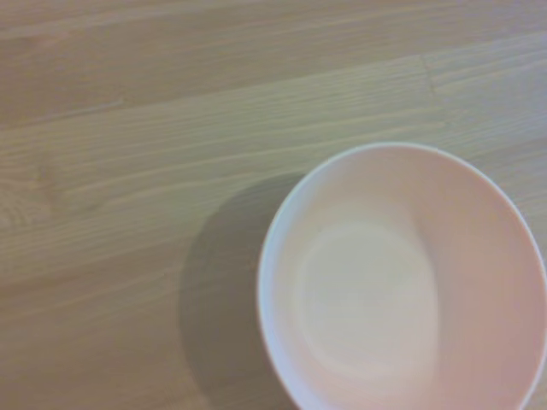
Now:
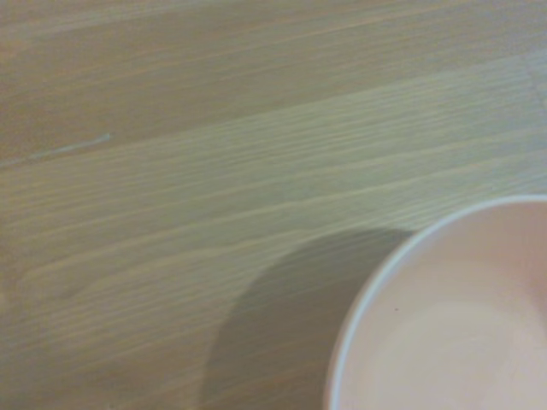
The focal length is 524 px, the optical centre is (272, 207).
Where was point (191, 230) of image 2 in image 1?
[177, 168]
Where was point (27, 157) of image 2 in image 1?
[64, 114]
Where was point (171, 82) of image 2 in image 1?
[165, 65]
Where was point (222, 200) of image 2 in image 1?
[199, 149]
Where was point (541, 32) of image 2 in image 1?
[437, 38]
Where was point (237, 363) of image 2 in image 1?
[206, 258]
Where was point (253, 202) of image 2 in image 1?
[221, 151]
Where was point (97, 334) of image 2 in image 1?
[111, 234]
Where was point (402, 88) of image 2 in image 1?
[331, 76]
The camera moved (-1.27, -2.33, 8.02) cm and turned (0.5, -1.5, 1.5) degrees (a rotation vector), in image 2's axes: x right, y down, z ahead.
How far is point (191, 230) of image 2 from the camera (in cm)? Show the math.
Match in image 1: (177, 168)
Lens distortion: small
Without the rotation = (177, 168) rotated by (-0.5, 1.5, -1.5) degrees = (190, 175)
Parallax in y = 175 - 230 = -55 px
Pixels from centre = 175 - 207 = -32 px
Depth = (focal length * move down - pixels from centre * move ahead) / parallax = (524 * (-2.33) - (-32) * 8.02) / (-55) = (-1220.92 - (-256.64)) / (-55) = -964.28 / (-55) = 17.5 cm
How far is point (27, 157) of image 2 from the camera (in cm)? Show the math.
Match in image 1: (64, 114)
Lens distortion: small
Without the rotation = (64, 114) rotated by (-0.5, 1.5, -1.5) degrees = (78, 125)
Parallax in x = 78 - 27 = 51 px
Pixels from centre = 78 - 272 = -194 px
Depth = (focal length * move right - pixels from centre * move ahead) / parallax = (524 * (-1.27) - (-194) * 8.02) / 51 = (-665.48 - (-1555.88)) / 51 = 890.4 / 51 = 17.5 cm
